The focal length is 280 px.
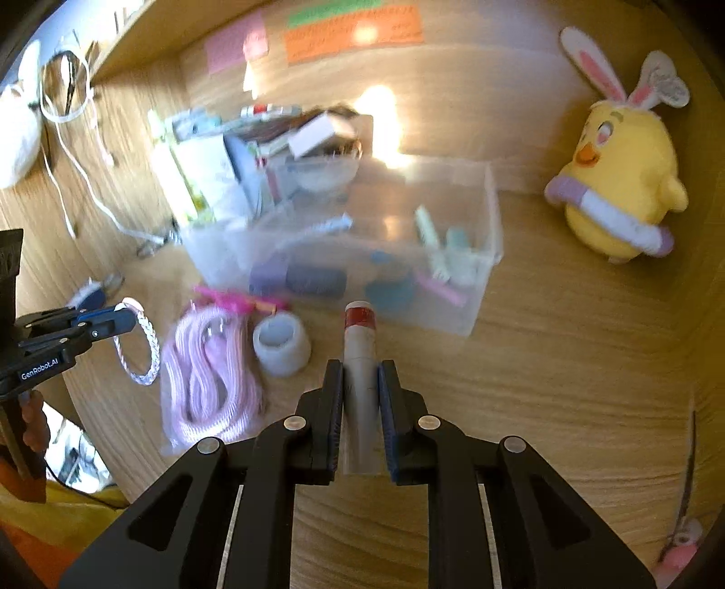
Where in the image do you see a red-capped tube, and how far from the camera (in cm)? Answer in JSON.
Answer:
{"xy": [360, 357], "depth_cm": 11.9}

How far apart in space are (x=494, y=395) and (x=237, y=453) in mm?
148

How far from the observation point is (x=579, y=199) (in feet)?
0.583

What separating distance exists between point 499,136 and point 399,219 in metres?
0.191

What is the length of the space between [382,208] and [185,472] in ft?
1.006

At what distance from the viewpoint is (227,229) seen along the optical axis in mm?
191

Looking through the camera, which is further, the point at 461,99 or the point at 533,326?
the point at 461,99

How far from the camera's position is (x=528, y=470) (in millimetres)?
52

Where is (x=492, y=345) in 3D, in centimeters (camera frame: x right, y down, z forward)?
(9.4, 3.1, 17.8)

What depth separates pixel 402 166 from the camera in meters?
0.261

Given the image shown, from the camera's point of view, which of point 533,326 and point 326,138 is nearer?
point 533,326

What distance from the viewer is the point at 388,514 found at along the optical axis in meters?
0.114

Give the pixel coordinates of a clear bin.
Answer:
[471,290]

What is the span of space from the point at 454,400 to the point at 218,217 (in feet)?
0.864

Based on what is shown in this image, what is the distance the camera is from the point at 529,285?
211mm

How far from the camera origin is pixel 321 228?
0.944ft

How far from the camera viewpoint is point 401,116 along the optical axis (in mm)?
324

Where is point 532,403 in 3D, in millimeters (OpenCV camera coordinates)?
(109, 64, 142)

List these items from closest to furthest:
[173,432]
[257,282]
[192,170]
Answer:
1. [173,432]
2. [257,282]
3. [192,170]
